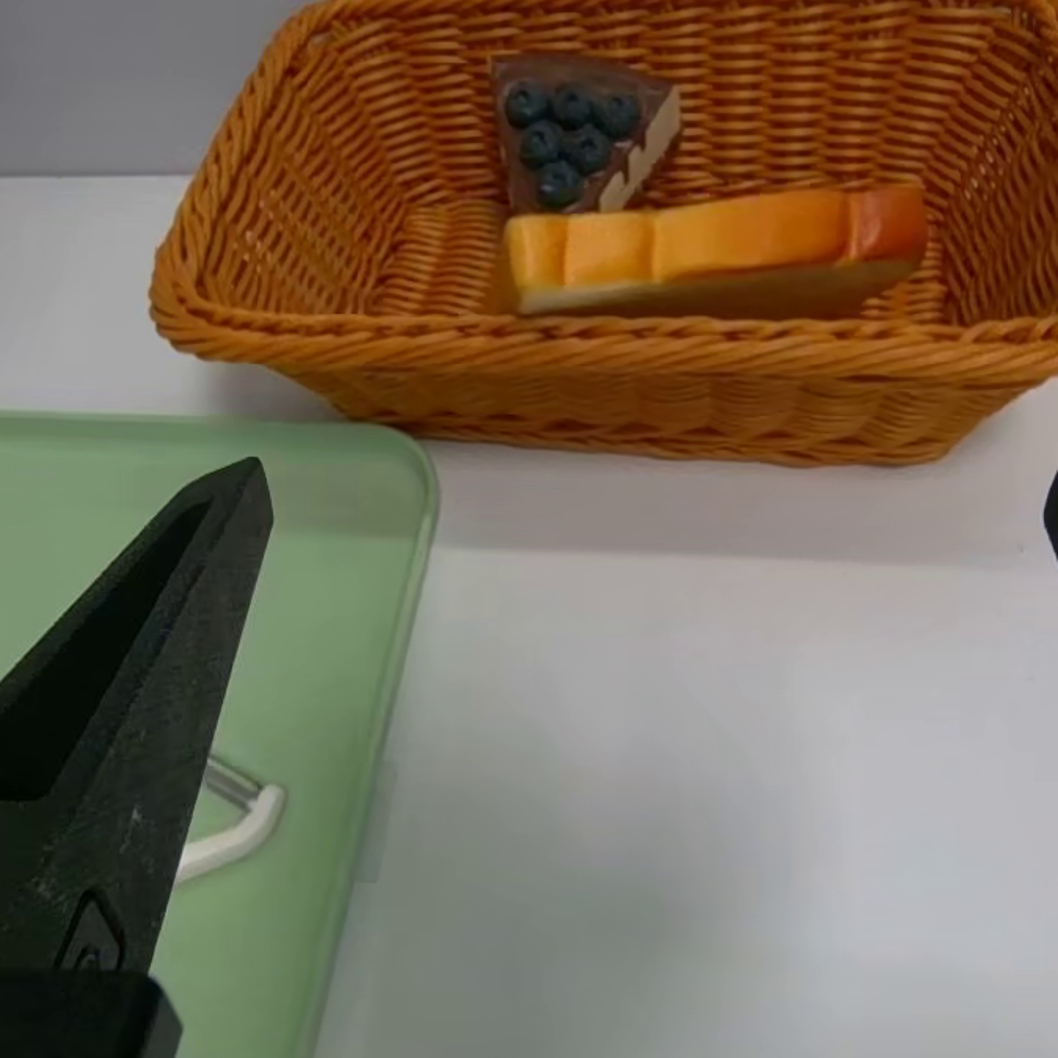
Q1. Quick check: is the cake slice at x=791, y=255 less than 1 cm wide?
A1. no

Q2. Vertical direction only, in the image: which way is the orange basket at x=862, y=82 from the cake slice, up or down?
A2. up

